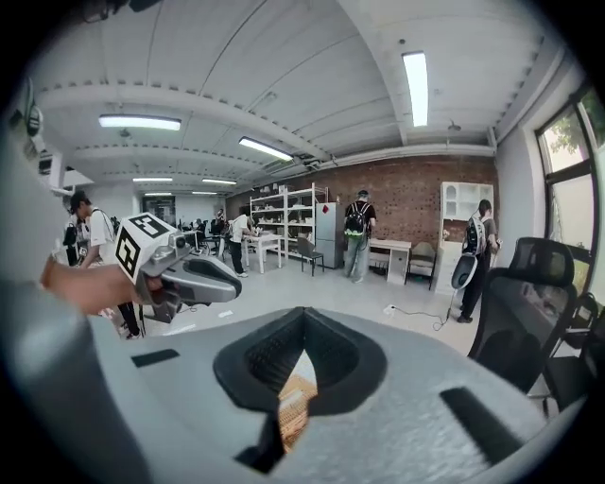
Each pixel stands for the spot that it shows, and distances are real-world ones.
[request] Judging from the image, how far is the spot at (293, 250) from the spot at (180, 319)?
[reply] Around 344cm
[request] What's the depth to the spot at (423, 170)?
[reply] Around 230cm
[request] Say the depth of the spot at (422, 199).
[reply] Around 242cm
[request] Camera-wise, the spot at (259, 201) or the spot at (293, 250), which is closer?
[reply] The spot at (293, 250)
[request] Given the spot at (180, 319) and the spot at (424, 210), return the one farther from the camera.
[reply] The spot at (424, 210)
[request] What's the straight distance from the spot at (423, 170) over to the spot at (316, 216)?
[reply] Around 265cm
